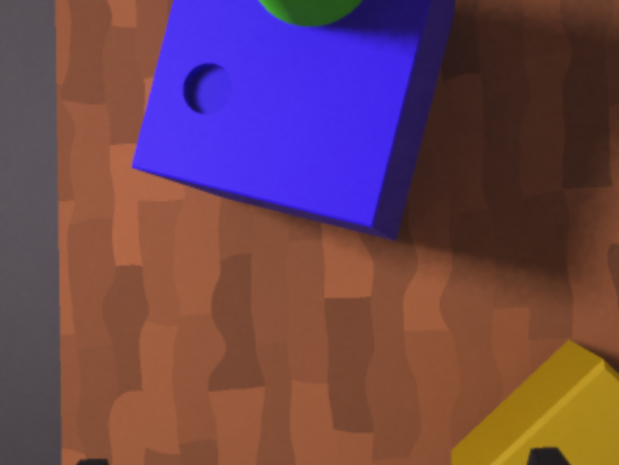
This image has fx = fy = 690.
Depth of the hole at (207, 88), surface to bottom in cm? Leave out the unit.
0.3

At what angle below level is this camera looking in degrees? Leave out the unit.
78

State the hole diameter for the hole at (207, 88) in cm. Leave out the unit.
1.2

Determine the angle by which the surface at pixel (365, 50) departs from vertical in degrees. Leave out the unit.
90

